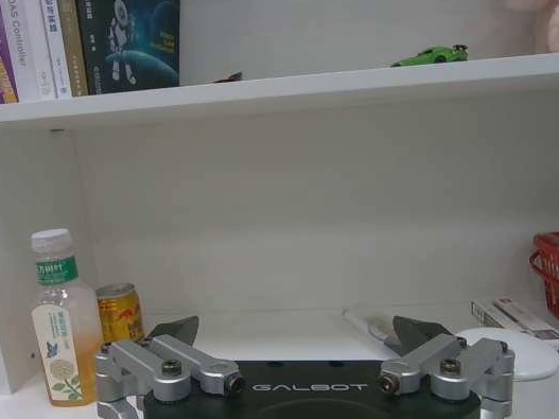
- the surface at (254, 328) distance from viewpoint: 648 millimetres.
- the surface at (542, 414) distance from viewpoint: 319 millimetres.
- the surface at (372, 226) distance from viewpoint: 671 millimetres.
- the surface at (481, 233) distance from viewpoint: 659 millimetres.
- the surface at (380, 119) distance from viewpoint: 641 millimetres.
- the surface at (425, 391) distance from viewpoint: 124 millimetres.
